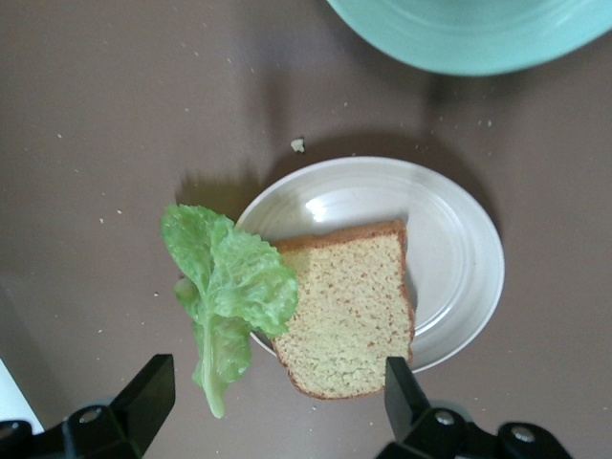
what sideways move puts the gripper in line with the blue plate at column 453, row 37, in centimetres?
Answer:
My estimate is 9 centimetres right.
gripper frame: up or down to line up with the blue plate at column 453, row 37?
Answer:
Move the gripper up.
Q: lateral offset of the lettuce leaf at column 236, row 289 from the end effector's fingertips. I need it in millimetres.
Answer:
From here, 37 millimetres left.
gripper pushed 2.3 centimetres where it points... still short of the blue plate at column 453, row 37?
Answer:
Yes.
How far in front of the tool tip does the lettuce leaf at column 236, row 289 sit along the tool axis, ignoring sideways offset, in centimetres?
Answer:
Still 9 centimetres.
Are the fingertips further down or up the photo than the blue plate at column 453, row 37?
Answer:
In the photo, the fingertips appear further down.
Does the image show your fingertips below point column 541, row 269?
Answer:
Yes.
